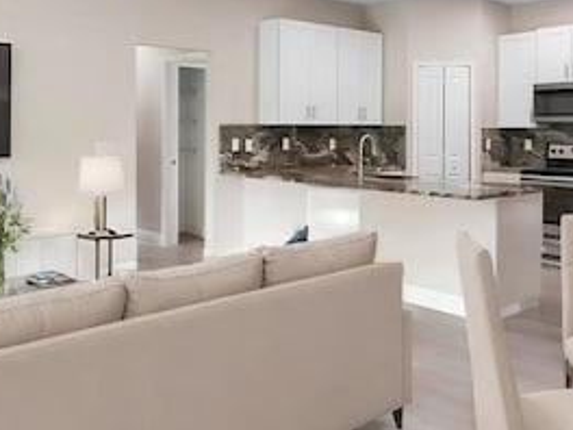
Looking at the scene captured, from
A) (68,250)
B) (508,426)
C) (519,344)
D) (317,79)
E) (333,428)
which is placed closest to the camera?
(508,426)

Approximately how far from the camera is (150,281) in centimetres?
235

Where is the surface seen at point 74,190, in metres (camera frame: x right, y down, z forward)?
(-1.77, -0.22, 5.74)

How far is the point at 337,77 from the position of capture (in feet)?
24.8

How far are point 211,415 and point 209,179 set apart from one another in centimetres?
466

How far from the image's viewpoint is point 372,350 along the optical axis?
3.04m

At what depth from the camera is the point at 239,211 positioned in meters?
7.07

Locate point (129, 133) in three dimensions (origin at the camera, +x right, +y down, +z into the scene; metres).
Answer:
(-1.40, -0.74, 6.05)

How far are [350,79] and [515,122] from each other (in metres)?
1.91

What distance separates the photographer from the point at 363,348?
299 centimetres

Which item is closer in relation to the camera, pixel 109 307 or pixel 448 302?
pixel 109 307

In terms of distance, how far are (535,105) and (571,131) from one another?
1.81 ft

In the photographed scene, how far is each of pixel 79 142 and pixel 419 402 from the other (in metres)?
3.62

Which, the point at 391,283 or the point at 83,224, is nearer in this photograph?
the point at 391,283

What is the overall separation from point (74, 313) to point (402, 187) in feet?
11.3

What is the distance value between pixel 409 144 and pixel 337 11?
177cm

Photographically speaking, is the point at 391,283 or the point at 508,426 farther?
the point at 391,283

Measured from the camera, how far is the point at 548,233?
23.4ft

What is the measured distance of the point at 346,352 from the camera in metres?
2.91

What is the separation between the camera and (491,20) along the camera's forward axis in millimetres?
7648

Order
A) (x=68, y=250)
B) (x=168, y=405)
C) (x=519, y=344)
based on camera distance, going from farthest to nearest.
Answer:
(x=68, y=250) > (x=519, y=344) > (x=168, y=405)

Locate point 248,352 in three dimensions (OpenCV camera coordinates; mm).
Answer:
(-136, 480, 2528)

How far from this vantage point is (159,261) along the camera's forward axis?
274 inches
